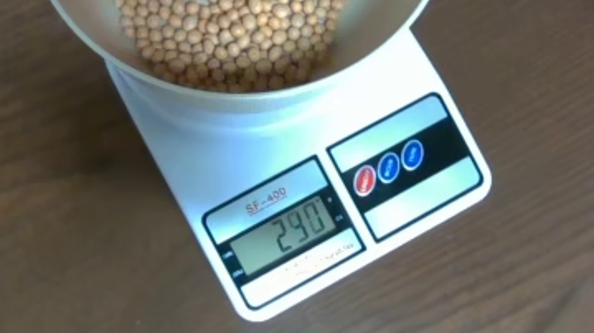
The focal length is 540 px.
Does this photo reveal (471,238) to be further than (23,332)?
Yes

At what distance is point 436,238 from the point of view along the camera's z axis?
0.967 ft

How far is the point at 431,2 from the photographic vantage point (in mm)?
330

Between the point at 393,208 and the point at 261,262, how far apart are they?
7.4 cm

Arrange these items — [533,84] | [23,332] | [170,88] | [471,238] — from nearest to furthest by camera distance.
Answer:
[170,88] < [23,332] < [471,238] < [533,84]

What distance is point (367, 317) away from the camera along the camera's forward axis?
0.281 metres

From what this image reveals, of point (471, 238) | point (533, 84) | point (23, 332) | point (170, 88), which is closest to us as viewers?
point (170, 88)

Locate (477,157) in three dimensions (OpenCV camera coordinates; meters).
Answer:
(0.093, -0.004, 0.294)

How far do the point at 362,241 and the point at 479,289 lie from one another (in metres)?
0.070

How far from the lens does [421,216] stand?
283 mm

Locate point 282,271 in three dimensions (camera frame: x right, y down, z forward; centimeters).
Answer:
(-0.7, 5.3, 26.7)

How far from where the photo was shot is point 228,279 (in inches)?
10.29

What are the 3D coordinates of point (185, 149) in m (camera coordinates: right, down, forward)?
(-0.057, -0.009, 0.271)

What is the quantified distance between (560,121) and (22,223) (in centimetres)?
30.3

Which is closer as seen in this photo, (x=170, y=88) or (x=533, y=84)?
(x=170, y=88)

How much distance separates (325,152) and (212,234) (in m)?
0.072

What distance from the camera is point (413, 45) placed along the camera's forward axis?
29.8 cm

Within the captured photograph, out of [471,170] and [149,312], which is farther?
[471,170]

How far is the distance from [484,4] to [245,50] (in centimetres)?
15.6

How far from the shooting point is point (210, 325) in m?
0.271

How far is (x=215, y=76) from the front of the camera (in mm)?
256

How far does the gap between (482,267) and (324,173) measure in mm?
100

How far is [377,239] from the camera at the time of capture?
0.910 feet
